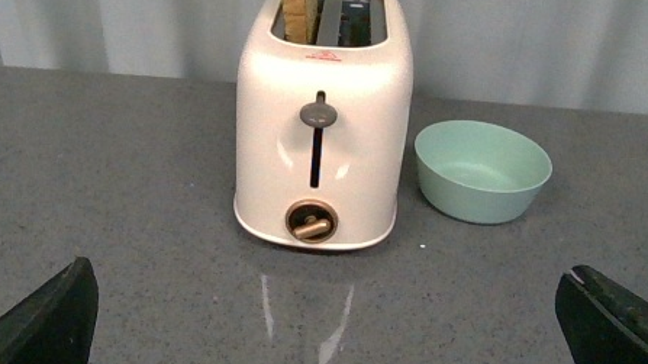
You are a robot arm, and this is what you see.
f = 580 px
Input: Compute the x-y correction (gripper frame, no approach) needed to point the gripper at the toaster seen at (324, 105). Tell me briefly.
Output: Go 2.6 cm to the right and 8.6 cm down.
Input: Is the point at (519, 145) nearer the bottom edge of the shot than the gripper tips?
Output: No.
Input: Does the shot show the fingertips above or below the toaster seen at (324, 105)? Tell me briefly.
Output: The fingertips appear below the toaster seen at (324, 105) in the shot.
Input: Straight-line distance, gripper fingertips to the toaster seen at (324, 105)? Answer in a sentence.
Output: The distance from the fingertips to the toaster seen at (324, 105) is 27.7 cm.
